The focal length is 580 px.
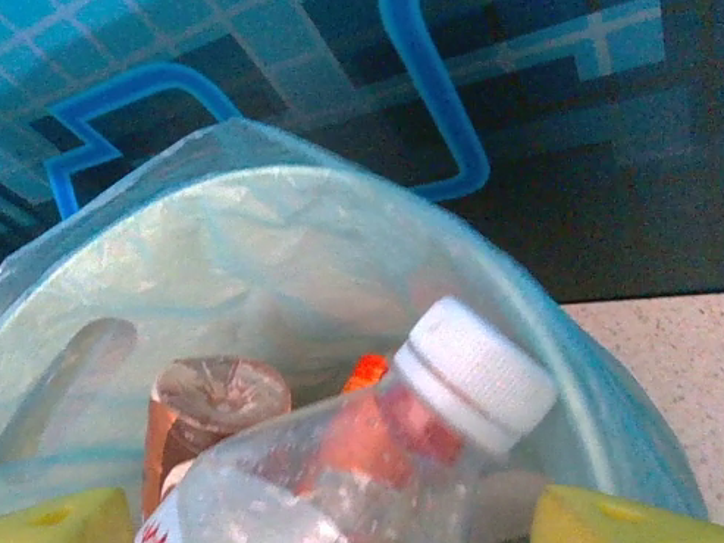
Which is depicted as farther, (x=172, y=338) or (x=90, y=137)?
(x=90, y=137)

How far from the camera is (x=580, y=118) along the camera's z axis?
29.0 cm

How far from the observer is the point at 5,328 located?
0.734 feet

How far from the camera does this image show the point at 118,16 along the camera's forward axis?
278 mm

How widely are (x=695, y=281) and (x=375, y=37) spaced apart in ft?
0.889

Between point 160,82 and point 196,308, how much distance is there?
5.35 inches

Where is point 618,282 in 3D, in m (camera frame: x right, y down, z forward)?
(0.176, 0.008, 0.408)

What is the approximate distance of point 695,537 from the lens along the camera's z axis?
72mm

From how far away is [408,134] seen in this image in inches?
12.53

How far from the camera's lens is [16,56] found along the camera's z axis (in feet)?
1.019

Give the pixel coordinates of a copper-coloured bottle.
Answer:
(219, 386)

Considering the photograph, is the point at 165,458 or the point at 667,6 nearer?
the point at 165,458

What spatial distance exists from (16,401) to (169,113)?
181 millimetres

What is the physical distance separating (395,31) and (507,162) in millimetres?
100

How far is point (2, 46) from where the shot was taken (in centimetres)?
30.5

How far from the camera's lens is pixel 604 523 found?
7.6 cm

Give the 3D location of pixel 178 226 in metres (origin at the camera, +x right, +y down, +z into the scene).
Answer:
(-0.072, -0.018, 0.223)

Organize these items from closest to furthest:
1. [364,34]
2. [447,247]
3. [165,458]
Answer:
1. [447,247]
2. [165,458]
3. [364,34]
